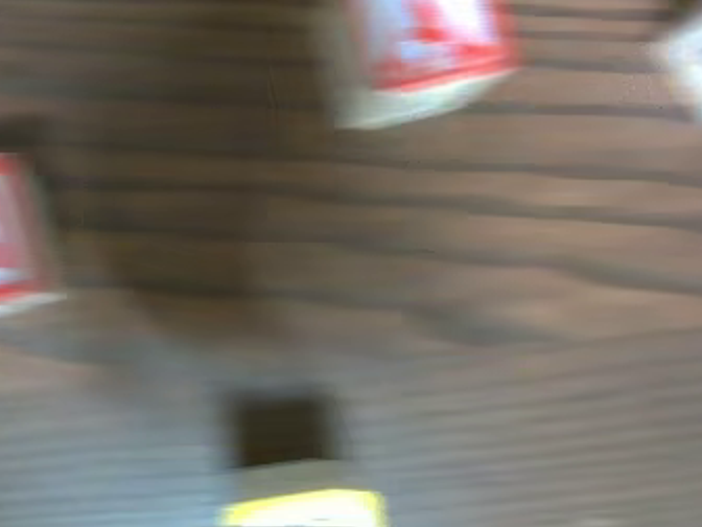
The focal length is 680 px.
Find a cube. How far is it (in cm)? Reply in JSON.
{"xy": [414, 28], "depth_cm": 14.5}
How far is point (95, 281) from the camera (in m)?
0.170
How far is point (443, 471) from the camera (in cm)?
18.4
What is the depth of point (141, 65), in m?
0.168
